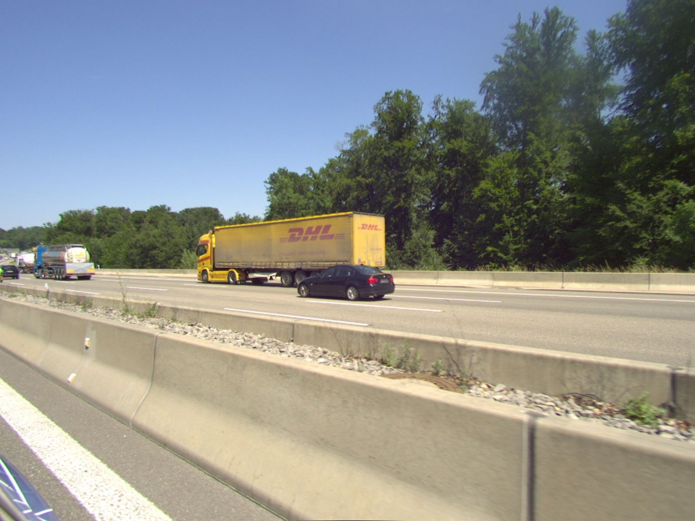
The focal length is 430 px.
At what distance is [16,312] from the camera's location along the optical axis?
25.4ft

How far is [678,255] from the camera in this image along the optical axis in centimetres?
2806

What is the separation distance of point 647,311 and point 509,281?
1058 cm

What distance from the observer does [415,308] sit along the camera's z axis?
1406cm

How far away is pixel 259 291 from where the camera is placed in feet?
81.9

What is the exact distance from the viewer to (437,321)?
10883 millimetres

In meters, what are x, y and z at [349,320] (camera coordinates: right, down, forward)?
(0.05, 1.51, 11.29)

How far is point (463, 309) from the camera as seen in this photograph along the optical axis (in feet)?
44.5

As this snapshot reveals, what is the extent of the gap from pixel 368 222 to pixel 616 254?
25926mm

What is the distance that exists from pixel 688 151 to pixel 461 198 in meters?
34.0

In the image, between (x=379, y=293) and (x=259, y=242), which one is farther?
(x=259, y=242)

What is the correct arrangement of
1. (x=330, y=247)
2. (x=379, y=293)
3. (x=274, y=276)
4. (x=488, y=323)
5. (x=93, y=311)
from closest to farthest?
(x=93, y=311), (x=488, y=323), (x=379, y=293), (x=330, y=247), (x=274, y=276)

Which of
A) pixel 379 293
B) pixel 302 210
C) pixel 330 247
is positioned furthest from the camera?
pixel 302 210

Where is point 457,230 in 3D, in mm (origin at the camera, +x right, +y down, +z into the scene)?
(15134, -4013, 59537)

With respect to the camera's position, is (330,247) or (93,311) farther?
(330,247)

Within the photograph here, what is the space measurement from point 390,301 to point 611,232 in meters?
28.6

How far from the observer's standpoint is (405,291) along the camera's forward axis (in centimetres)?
1486

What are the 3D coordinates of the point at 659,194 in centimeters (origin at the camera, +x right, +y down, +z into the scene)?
(2372, -489, 3264)

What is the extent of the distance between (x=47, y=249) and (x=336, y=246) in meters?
42.2

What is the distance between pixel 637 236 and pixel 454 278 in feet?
65.0

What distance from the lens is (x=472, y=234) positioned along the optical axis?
180ft

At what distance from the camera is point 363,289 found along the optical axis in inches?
627
